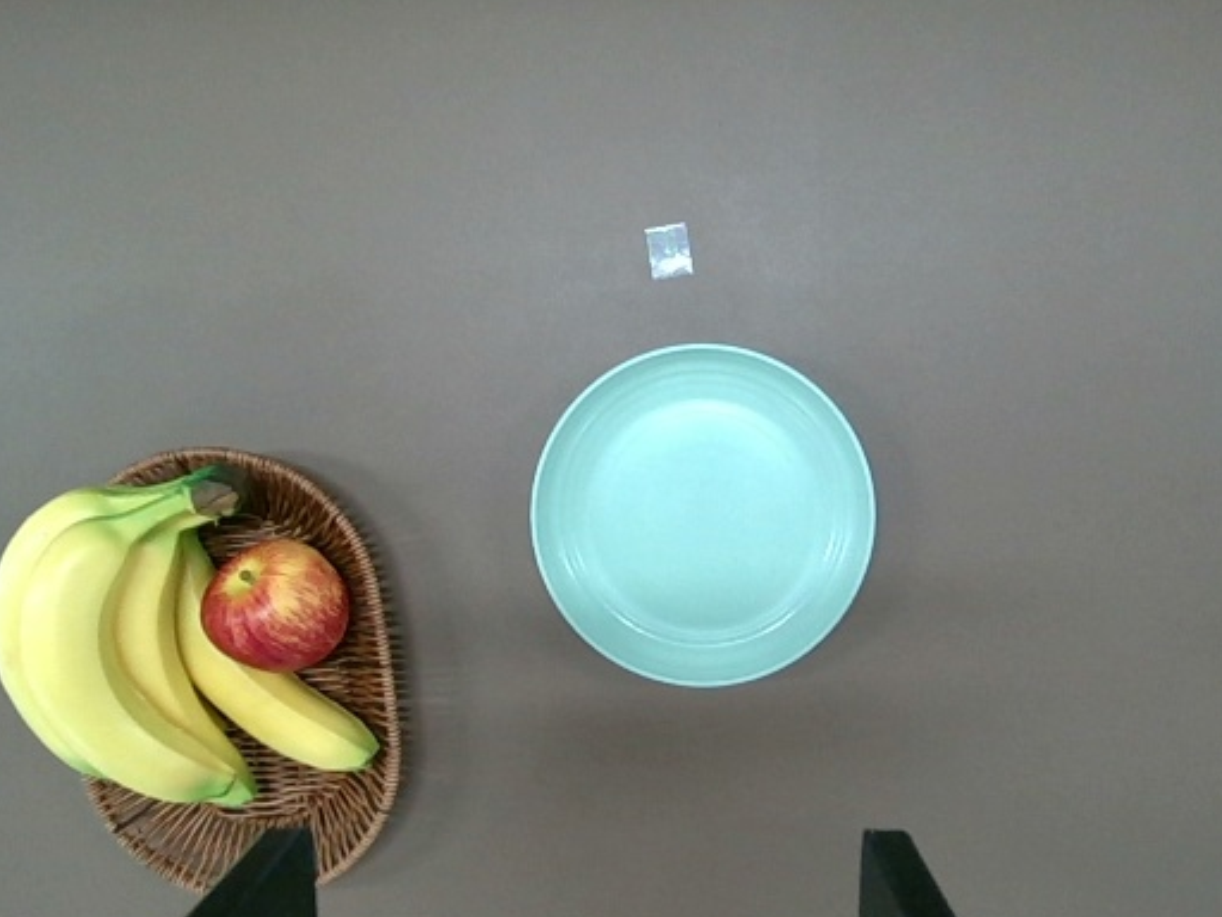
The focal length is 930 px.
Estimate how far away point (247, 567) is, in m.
0.515
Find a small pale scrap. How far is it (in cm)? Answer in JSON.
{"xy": [671, 261], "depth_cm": 54.0}
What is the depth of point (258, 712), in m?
0.531
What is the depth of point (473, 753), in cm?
57.8
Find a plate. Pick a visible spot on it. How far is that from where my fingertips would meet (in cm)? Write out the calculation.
Where the fingertips would meet: at (591, 849), depth: about 16.4 cm
Plate: at (702, 495), depth: about 54.8 cm
Ahead = object depth - fingertip depth = 54.8 - 16.4 = 38.4 cm
Right of the fingertips: about 4.2 cm
Down from the fingertips: about -6.5 cm
Distance = sqrt(ahead^2 + right^2 + down^2) = sqrt(38.4^2 + 4.2^2 + (-6.5)^2) = 39.2 cm
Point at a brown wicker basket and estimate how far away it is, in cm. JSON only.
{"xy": [189, 841], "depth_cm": 57.9}
